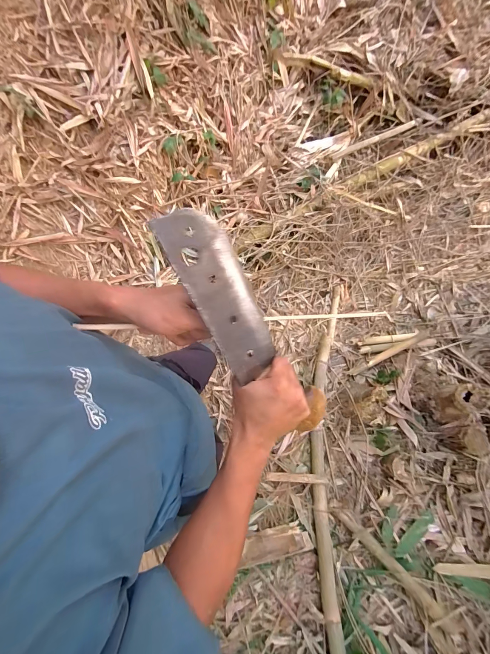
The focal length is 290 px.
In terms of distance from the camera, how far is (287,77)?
1736mm

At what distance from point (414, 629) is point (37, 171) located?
2.369m

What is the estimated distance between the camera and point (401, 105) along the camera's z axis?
195.8 centimetres

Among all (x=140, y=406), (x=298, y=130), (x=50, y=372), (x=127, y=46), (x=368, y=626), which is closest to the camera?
(x=50, y=372)

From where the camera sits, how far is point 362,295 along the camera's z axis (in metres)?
1.725

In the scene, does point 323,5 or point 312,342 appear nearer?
point 312,342

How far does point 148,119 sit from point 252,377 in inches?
55.97

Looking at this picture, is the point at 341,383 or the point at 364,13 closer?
the point at 341,383

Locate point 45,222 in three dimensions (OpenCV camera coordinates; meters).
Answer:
(-0.828, -0.432, 1.196)

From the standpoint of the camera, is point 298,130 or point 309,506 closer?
point 309,506

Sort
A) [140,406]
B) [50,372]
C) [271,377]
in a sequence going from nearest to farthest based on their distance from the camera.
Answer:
[50,372], [140,406], [271,377]

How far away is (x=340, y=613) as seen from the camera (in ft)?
3.806

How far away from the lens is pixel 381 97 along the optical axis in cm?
191.5

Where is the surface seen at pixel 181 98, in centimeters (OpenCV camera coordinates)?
(-30.9, -111.0, 139.9)

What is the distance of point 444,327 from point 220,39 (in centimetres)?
194.0

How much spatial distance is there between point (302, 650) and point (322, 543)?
0.350m

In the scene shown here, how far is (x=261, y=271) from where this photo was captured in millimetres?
1597

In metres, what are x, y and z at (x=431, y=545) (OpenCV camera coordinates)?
(0.777, 0.910, 1.201)

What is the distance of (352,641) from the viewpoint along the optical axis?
109.7 cm

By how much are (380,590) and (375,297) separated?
4.593 ft

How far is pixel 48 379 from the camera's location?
0.215 meters

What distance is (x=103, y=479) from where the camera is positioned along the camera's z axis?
22.5 cm

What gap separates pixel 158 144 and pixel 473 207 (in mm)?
2055
